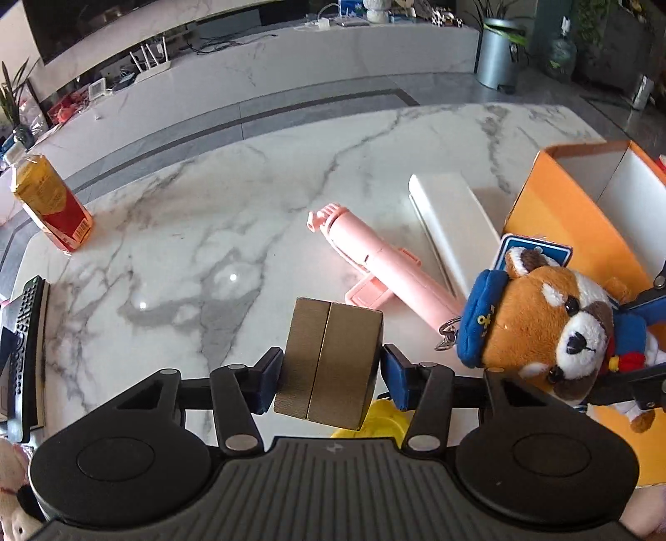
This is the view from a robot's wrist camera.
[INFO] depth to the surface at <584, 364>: 88 mm
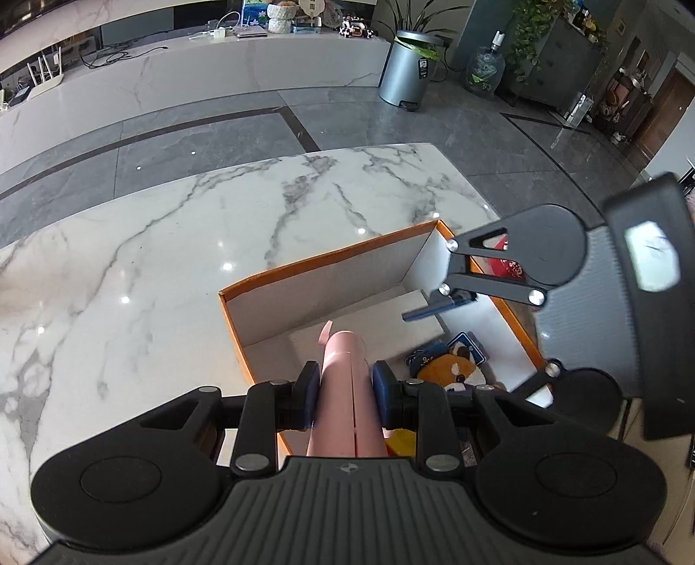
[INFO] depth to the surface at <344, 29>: 1280 mm
